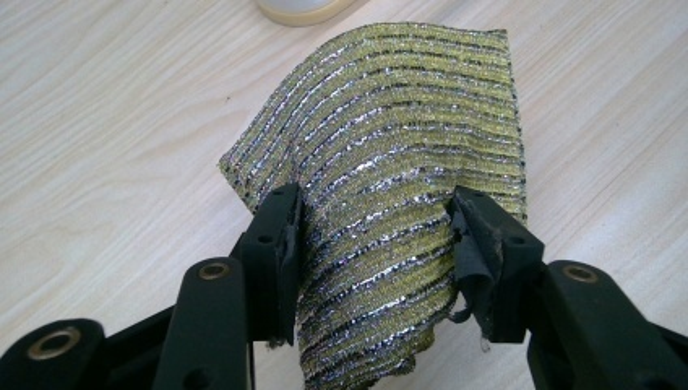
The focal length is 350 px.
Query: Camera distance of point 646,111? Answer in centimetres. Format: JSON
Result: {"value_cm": 18.1}
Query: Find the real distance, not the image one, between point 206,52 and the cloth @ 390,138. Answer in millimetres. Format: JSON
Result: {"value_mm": 175}
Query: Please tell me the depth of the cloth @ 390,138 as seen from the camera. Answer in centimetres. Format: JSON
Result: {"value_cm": 9.2}
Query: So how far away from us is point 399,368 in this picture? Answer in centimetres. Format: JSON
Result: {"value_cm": 7.9}
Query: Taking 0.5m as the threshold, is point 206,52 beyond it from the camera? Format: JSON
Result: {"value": false}
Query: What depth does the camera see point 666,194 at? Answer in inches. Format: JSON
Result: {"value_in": 6.6}
